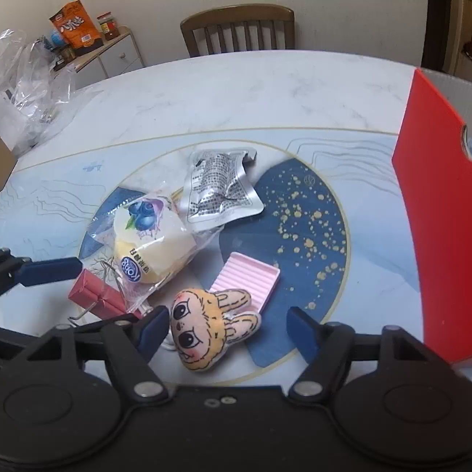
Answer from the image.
Q: Before I do anything, I need to know how wide the plush bunny-face toy is. (Unit: inches)
A: roughly 2 inches
Q: Estimate depth: the plush bunny-face toy. (Unit: inches)
A: roughly 6 inches
